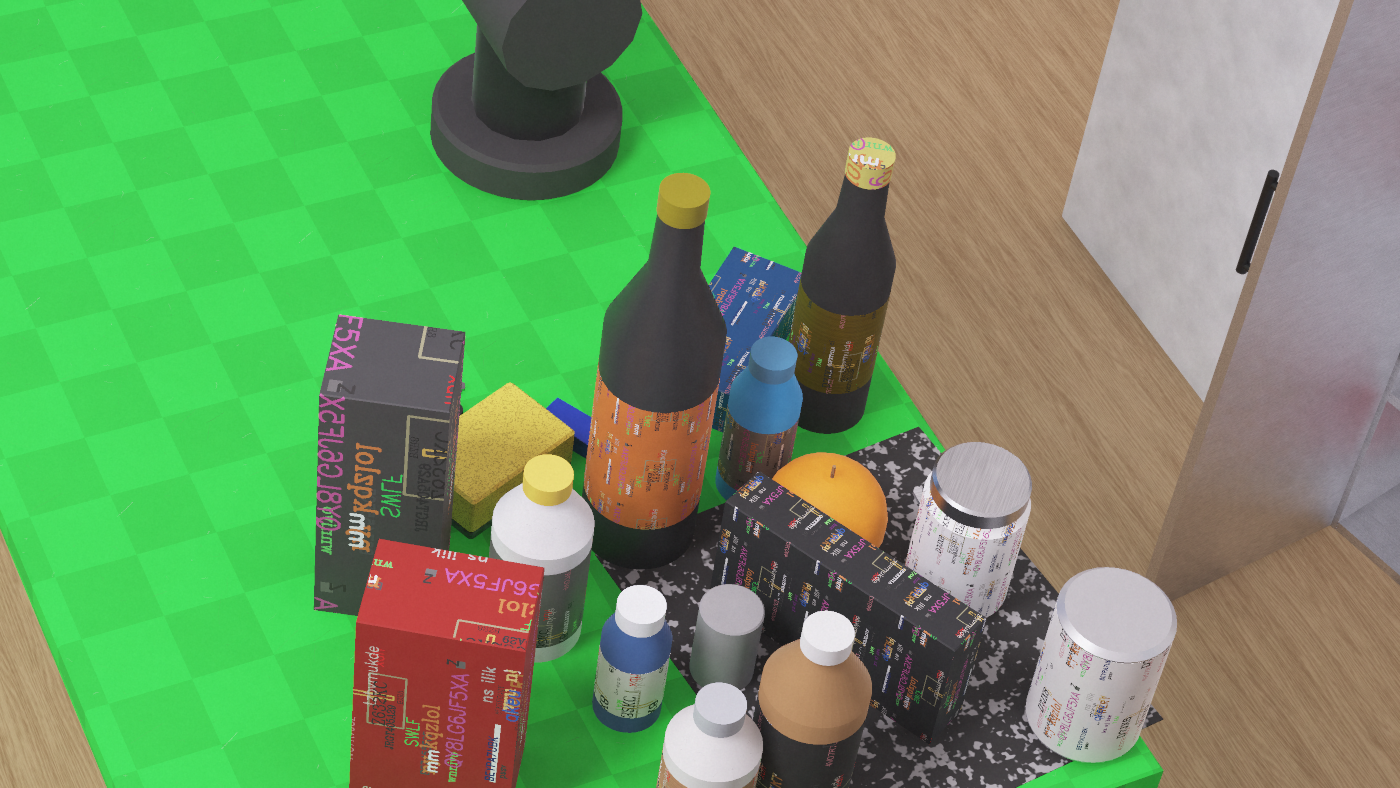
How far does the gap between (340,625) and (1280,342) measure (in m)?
1.29

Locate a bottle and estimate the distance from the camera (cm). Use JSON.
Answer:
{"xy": [550, 542], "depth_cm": 182.4}

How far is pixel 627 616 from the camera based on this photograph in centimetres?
180.6

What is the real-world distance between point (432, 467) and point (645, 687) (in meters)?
0.19

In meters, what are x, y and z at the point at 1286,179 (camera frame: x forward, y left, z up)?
(2.713, -0.525, 0.192)

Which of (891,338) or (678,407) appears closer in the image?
(678,407)

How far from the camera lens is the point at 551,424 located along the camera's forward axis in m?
1.99

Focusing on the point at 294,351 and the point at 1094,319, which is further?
the point at 1094,319

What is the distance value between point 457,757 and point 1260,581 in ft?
5.31

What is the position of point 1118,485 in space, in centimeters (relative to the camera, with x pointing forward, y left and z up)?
(328.1, -45.3, -9.9)

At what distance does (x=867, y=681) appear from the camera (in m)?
1.77

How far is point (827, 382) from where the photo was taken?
6.638 ft

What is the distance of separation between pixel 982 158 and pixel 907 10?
27.6 cm

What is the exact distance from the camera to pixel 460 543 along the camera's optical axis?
1959 millimetres

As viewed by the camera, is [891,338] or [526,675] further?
[891,338]

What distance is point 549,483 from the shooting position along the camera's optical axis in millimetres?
1810

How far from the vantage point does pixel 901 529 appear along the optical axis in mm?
2008

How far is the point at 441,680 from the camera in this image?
171.8cm
